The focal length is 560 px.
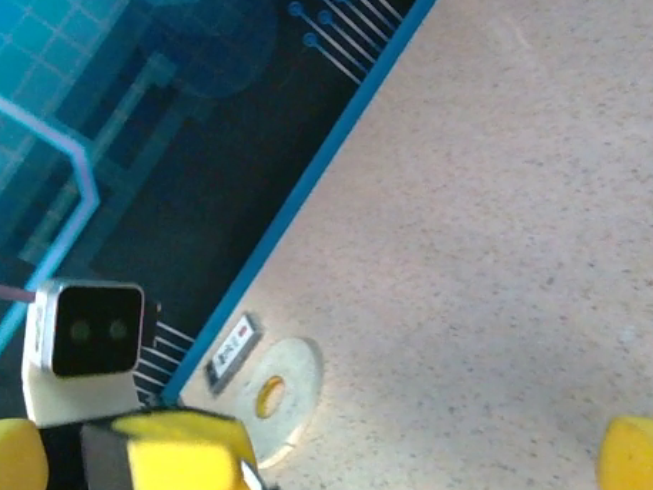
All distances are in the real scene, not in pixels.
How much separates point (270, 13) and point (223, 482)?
65.1 cm

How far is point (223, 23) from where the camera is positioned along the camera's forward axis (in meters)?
0.692

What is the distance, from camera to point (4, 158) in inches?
24.43

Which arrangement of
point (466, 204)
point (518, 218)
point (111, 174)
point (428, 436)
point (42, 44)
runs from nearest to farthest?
point (428, 436), point (518, 218), point (466, 204), point (42, 44), point (111, 174)

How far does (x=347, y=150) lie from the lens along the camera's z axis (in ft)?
2.270

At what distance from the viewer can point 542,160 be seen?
16.67 inches

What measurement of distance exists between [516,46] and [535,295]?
0.278m

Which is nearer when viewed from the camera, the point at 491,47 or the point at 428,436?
the point at 428,436

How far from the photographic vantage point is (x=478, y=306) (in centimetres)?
39.6

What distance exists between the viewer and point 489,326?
1.242 ft

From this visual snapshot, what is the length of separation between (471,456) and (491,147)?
26.0 centimetres

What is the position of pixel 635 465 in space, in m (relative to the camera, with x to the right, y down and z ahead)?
(0.047, 0.033, 0.085)

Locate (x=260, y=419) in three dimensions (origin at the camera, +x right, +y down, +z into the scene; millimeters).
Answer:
(-61, 159, 508)

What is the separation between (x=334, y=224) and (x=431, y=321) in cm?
22.1

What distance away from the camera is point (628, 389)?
0.290 metres

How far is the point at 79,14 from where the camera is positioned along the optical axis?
24.45 inches

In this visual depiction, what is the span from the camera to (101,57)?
641 mm

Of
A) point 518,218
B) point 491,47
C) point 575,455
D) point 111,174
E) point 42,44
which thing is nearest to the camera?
point 575,455

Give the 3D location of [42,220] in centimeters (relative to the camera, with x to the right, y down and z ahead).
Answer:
(-33.9, -3.0, 65.2)

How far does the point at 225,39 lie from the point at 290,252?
0.933 ft

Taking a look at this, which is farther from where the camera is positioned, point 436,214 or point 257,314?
point 257,314

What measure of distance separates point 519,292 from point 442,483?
0.132m

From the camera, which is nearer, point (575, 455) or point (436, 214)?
point (575, 455)
